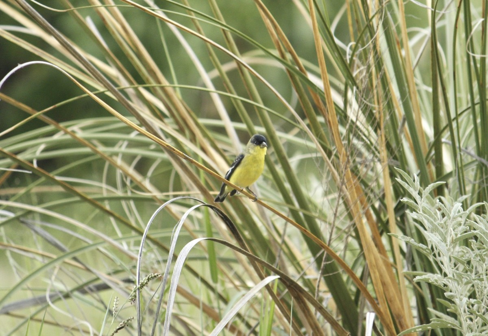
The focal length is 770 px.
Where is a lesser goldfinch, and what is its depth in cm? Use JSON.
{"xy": [245, 168], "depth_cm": 96.8}
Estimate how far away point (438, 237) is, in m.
0.652
